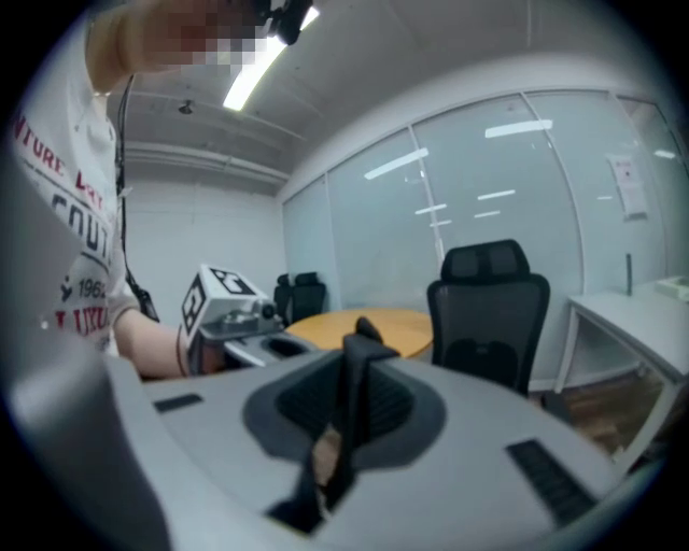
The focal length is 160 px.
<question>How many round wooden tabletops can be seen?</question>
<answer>There is one round wooden tabletop.</answer>
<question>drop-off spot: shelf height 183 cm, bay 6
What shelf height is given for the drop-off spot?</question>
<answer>The shelf height given is 183 cm.</answer>
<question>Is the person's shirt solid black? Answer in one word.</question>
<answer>No</answer>
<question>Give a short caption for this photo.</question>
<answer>Office meeting room seen from a gripper camera</answer>
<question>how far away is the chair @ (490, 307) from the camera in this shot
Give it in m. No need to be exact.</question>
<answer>0.5</answer>
